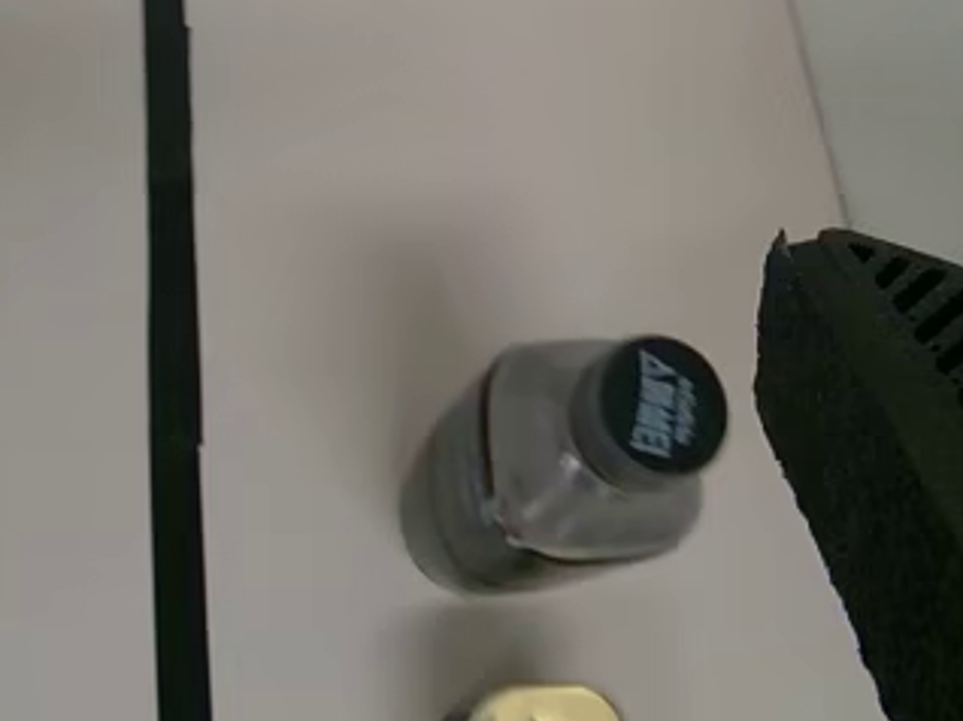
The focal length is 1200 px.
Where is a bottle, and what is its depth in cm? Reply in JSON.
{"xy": [552, 483], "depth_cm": 33.1}
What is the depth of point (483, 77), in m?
0.54
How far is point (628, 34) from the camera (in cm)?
57.2
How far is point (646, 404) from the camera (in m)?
0.31
